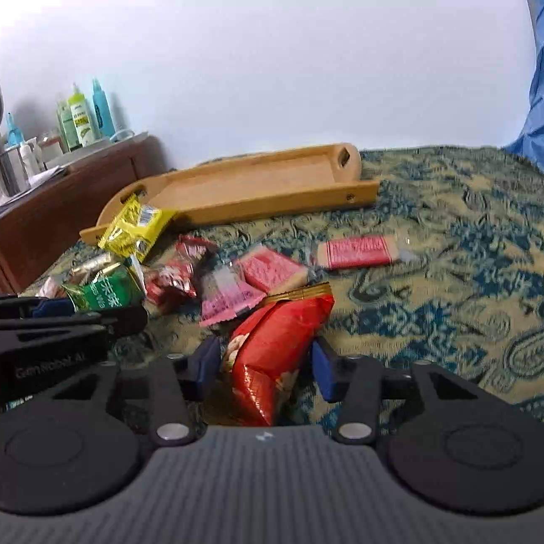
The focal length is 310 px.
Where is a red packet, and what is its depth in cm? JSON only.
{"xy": [370, 250], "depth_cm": 23.0}
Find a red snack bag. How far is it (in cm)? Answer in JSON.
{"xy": [265, 352], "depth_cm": 12.2}
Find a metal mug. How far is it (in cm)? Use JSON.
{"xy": [5, 176], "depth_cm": 39.7}
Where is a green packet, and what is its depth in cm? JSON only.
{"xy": [114, 288], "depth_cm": 17.9}
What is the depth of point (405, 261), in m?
0.221
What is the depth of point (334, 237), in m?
0.270
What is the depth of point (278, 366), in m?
0.121
